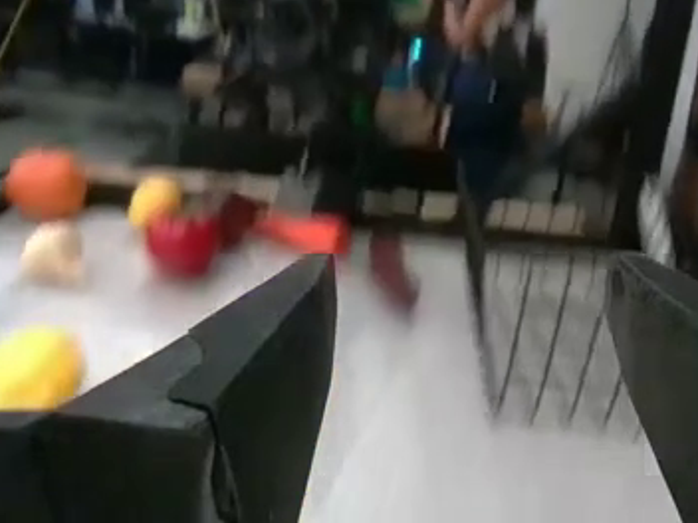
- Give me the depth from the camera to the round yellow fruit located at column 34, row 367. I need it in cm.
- It's 36 centimeters away.
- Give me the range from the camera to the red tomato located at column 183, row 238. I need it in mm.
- 583 millimeters, roughly.
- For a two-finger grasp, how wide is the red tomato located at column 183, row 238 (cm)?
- Probably around 6 centimeters.
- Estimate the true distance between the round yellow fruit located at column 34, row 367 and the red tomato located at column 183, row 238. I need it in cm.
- Roughly 23 centimeters in a straight line.
